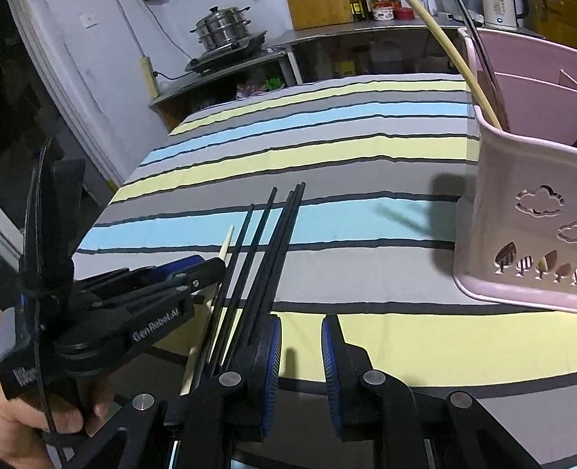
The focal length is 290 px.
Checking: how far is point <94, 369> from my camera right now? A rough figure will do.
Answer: Roughly 10 centimeters.
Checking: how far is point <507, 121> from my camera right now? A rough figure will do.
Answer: Roughly 10 centimeters.
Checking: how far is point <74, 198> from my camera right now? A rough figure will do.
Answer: Roughly 10 centimeters.
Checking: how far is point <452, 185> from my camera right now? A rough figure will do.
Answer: Roughly 21 centimeters.
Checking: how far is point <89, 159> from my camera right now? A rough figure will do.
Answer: Roughly 147 centimeters.
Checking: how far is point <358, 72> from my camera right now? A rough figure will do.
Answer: Roughly 127 centimeters.
